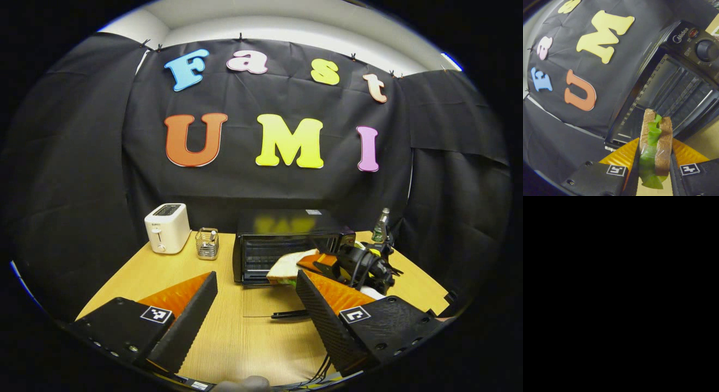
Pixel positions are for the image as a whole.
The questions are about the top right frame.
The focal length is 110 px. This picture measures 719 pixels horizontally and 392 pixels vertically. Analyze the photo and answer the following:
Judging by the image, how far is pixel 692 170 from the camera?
1.88 inches

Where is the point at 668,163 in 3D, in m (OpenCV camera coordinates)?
(0.044, 0.079, 0.081)

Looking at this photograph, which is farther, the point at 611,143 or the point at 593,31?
the point at 593,31

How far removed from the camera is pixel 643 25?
40.1cm

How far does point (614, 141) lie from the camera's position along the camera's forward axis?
0.234 meters

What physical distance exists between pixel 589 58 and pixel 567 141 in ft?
2.358

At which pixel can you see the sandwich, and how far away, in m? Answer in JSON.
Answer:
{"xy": [655, 143], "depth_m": 0.103}

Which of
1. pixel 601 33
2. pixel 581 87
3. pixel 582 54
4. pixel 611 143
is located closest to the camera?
pixel 611 143

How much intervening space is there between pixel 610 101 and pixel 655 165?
0.618 metres

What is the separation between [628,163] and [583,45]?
27.35 inches

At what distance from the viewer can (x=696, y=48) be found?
0.095 meters

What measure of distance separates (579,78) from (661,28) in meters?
0.607

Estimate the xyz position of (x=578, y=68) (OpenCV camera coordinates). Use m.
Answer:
(-0.294, -0.215, 0.637)

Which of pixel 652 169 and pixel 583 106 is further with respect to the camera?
pixel 583 106

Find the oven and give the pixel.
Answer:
(681, 84)

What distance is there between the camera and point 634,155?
96 millimetres

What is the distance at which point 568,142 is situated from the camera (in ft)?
2.321

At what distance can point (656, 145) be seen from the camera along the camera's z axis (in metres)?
0.100

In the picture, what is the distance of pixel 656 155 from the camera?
0.092m
